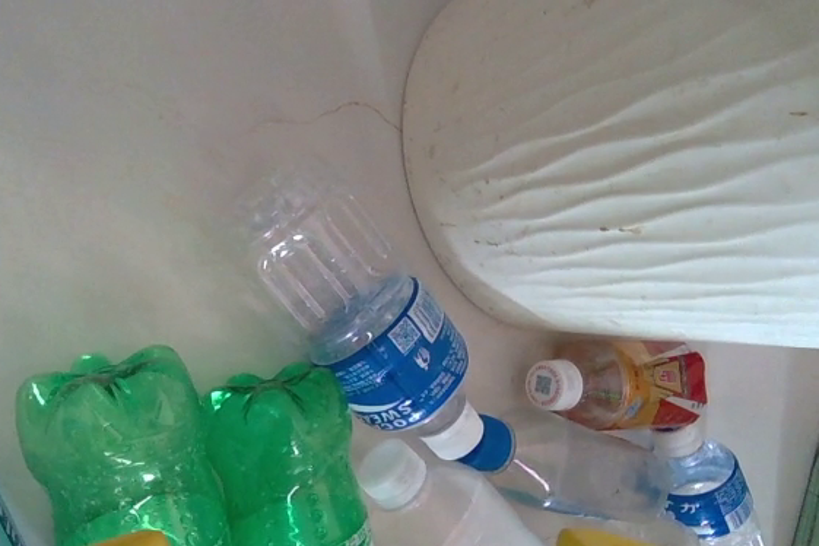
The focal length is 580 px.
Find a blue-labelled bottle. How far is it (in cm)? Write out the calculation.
Pixel: (373, 321)
Opposite edges: (312, 361), (415, 279)
Apparent size = √((415 − 312)² + (361 − 279)²) = 132 px
True size ≈ 5.8 cm
Depth = focal length × true size ÷ apparent size = 580 × 5.8 ÷ 132 = 25.5 cm
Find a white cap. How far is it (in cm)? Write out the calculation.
Pixel: (554, 380)
Opposite edges: (526, 385), (583, 385)
Apparent size = 583 − 526 = 57 px
True size ≈ 3.3 cm
Depth = focal length × true size ÷ apparent size = 580 × 3.3 ÷ 57 = 33.6 cm
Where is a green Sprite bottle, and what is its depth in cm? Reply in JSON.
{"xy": [110, 434], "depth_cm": 18.3}
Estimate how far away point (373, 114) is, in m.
0.31
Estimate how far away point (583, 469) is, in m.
0.32
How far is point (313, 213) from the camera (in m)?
0.24
